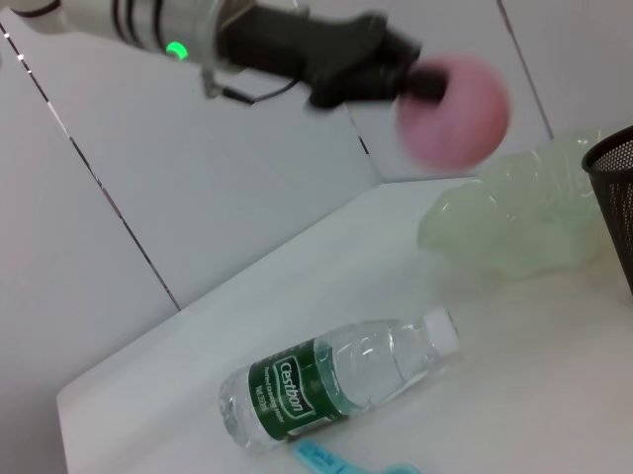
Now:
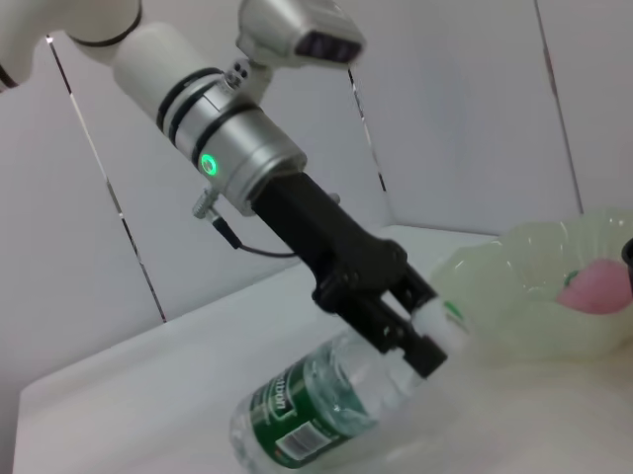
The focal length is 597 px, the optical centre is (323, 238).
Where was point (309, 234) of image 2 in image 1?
moved
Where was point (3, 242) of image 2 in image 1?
[13, 258]
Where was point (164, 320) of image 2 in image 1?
[178, 309]
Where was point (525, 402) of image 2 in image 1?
[520, 314]
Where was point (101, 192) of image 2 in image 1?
[97, 196]
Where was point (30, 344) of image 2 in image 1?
[55, 349]
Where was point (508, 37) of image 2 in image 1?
out of view
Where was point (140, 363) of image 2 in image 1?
[164, 349]
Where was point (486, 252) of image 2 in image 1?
[468, 190]
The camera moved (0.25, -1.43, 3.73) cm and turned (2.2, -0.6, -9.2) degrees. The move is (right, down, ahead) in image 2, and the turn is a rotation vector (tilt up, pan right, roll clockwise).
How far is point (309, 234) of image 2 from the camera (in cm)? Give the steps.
Same point in image 1: it moved, so can't triangulate
Depth by eye ≈ 34.2 cm
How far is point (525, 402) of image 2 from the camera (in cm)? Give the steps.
Same point in image 1: (520, 314)
Lens distortion: small
With the camera's turn undone = (520, 314) rotated by (-2.2, 0.6, 9.2) degrees = (512, 369)
Shift in y = 369 - 402 = -33 px
Pixels from centre = 369 - 238 = 131 px
Depth = (focal length × move down - pixels from centre × move ahead) / shift = (597 × (-1.43) - 131 × 3.73) / (-33) = (-853.71 - 488.63) / (-33) = -1342.34 / (-33) = 40.7 cm
